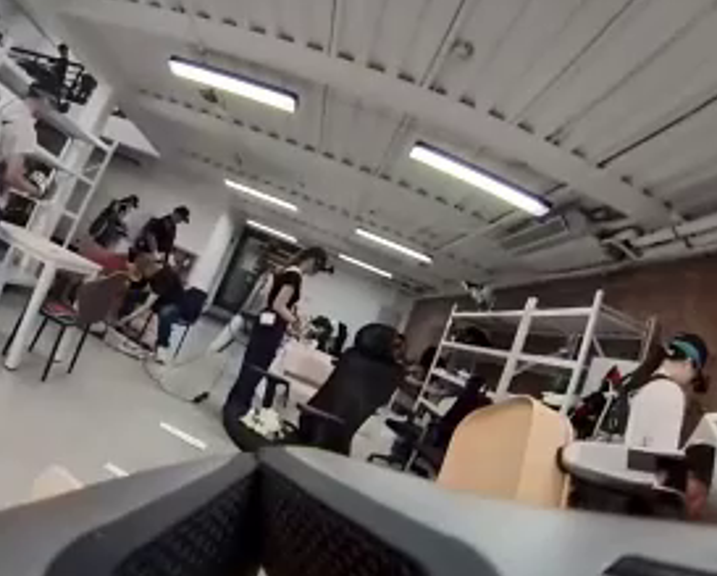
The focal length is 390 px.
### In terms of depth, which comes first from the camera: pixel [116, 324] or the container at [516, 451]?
container at [516, 451]

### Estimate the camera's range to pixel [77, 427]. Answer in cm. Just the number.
161

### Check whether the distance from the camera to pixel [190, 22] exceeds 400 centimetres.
no

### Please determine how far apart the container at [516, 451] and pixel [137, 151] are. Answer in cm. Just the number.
537

